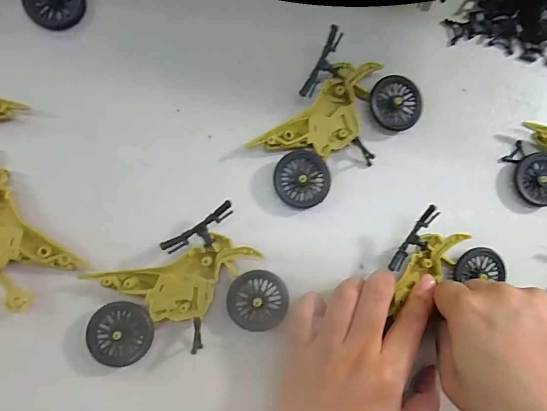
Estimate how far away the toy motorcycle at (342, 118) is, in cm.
26.6
